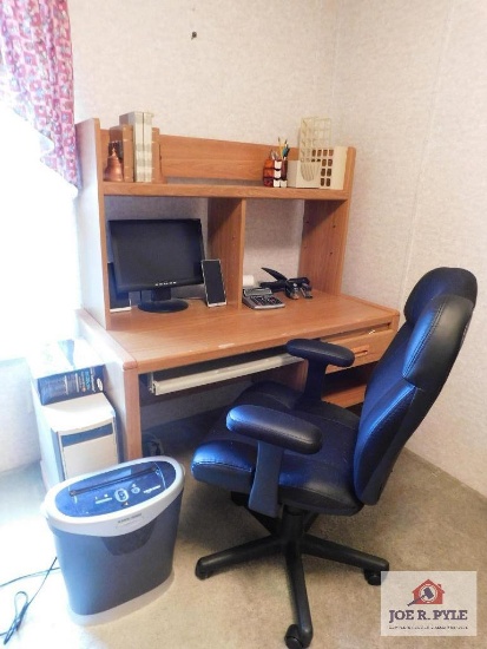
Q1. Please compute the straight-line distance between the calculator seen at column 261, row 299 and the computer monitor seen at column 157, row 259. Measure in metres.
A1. 0.4 metres

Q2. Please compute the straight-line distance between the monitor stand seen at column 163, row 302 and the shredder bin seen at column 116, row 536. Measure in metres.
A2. 0.9 metres

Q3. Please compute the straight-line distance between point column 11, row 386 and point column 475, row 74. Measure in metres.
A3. 2.0 metres

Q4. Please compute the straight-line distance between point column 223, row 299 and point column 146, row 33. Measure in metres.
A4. 1.0 metres

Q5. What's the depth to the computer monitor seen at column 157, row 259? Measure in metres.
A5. 2.0 metres

